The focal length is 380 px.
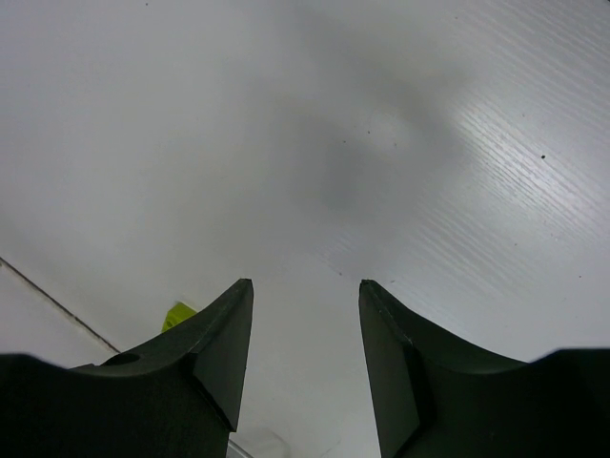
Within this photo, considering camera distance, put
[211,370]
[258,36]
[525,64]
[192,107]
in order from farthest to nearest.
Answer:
[192,107] → [258,36] → [525,64] → [211,370]

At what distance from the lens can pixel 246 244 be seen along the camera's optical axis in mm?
318

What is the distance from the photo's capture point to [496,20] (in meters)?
0.222

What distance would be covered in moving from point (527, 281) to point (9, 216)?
0.490m

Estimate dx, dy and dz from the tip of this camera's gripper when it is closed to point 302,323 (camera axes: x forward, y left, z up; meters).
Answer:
(0.177, 0.005, -0.057)

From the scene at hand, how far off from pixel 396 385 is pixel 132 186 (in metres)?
0.315

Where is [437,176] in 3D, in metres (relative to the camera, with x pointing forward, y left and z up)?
(0.258, -0.086, 0.039)

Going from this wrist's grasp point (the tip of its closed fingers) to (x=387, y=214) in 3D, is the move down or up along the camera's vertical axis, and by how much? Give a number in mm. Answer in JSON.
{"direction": "up", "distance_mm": 36}

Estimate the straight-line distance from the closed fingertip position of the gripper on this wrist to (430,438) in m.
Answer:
0.086

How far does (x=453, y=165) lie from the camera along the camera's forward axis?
253 millimetres

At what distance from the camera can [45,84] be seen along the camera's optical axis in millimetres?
327

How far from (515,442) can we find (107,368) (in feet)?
0.215

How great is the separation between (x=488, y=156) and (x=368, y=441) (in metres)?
0.273

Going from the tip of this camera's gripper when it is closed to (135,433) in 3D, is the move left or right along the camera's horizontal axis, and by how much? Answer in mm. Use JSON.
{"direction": "left", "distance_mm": 24}

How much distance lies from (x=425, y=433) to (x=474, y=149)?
0.715 ft

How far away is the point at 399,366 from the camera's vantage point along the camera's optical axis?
8.4 centimetres

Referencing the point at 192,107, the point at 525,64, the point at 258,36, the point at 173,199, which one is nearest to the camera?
the point at 525,64

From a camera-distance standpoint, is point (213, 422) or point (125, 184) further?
point (125, 184)

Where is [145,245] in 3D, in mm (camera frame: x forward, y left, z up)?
(350, 156, -11)

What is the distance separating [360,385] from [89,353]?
30.2cm

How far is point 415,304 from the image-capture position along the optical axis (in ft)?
0.955

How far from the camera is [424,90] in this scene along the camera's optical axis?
24.4 centimetres

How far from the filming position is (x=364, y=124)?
0.859 ft

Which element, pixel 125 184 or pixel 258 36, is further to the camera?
pixel 125 184

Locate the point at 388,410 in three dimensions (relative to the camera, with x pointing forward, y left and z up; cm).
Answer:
(9.9, -2.0, -4.7)

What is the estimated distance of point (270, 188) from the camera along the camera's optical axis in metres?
0.296
